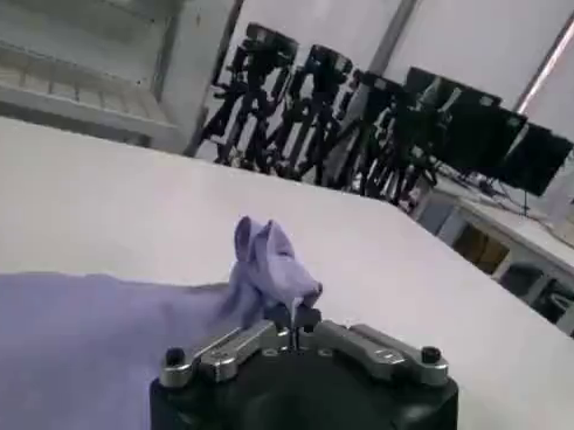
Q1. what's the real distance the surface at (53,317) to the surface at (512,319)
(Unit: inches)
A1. 26

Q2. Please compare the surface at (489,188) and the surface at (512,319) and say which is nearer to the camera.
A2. surface at (512,319)

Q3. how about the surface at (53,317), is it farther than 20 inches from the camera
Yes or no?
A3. no

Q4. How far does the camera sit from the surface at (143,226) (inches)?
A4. 16

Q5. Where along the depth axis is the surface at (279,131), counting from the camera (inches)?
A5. 53

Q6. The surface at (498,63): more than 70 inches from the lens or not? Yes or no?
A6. yes

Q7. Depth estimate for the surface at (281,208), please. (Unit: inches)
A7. 25

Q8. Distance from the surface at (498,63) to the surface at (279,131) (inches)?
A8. 72

